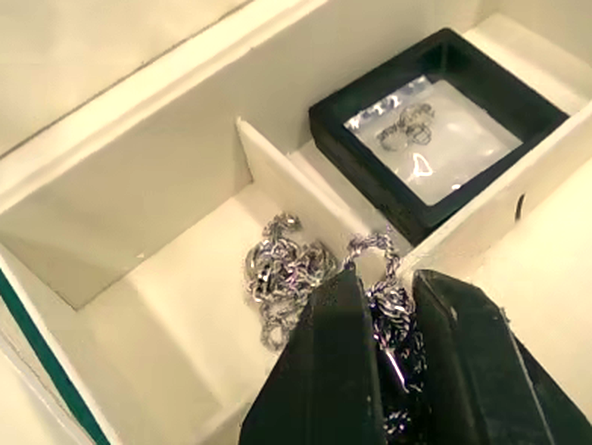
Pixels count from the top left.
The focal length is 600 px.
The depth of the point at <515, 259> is 19.8cm.
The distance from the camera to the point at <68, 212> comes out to 18.4cm.
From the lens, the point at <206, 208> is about 22.2cm away.
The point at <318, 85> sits 21.6cm from the camera.
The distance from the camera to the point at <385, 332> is 8.6cm.
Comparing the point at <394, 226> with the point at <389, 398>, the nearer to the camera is the point at <389, 398>.
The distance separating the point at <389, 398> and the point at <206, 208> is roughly 15.0cm.
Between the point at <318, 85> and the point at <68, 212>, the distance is 9.5cm.
